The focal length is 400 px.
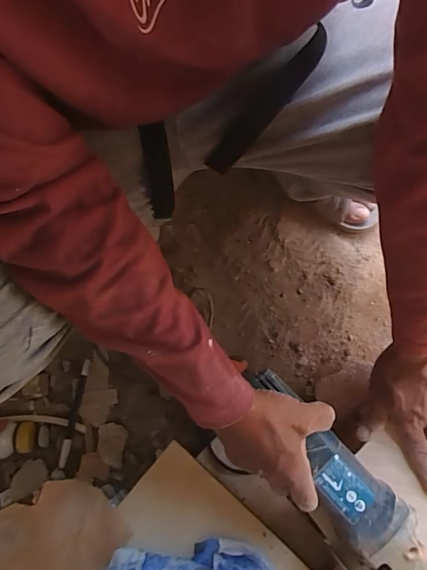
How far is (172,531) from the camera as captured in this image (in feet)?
1.607

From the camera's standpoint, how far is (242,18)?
24.0cm

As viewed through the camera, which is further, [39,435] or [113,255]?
[39,435]

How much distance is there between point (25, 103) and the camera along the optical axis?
22.9 centimetres

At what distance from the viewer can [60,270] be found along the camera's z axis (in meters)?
0.289

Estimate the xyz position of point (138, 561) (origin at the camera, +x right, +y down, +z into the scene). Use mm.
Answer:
(-85, 313, 447)

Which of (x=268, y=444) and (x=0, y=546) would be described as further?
(x=0, y=546)

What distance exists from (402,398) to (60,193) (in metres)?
0.396

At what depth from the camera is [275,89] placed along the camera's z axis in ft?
1.173

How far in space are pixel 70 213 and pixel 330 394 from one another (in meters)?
0.419

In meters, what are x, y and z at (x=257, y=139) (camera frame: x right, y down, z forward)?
(0.042, -0.137, 0.374)

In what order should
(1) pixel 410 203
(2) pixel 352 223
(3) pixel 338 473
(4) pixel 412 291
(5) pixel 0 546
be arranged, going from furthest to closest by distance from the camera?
1. (2) pixel 352 223
2. (5) pixel 0 546
3. (3) pixel 338 473
4. (4) pixel 412 291
5. (1) pixel 410 203

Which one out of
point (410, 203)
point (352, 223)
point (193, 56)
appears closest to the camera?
point (193, 56)

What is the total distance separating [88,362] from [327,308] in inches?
14.28

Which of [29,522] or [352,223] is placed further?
[352,223]

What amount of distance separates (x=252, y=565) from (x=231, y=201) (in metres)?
0.502

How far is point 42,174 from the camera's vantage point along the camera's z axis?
0.260 metres

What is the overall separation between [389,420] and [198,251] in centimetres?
35.0

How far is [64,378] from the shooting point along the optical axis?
57.6cm

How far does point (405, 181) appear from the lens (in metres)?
0.283

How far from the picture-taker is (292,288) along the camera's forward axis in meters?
0.602

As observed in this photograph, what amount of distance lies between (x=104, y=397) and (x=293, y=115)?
0.446 m

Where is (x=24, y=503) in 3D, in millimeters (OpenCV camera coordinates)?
(-238, 275, 496)
